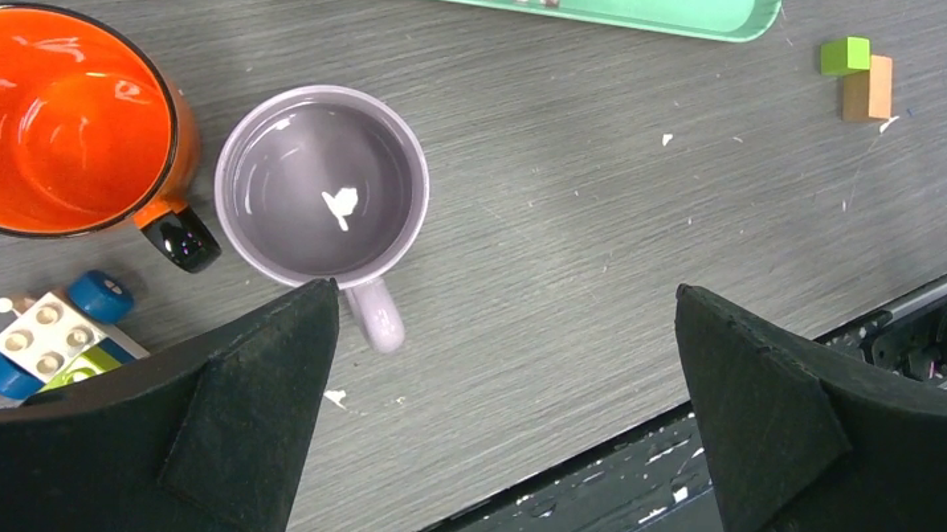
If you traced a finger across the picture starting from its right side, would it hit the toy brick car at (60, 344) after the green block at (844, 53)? yes
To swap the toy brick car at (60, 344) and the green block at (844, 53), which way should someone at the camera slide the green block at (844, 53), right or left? left
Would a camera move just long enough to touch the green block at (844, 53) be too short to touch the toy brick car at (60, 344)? no
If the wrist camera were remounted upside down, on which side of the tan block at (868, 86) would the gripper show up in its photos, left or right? right
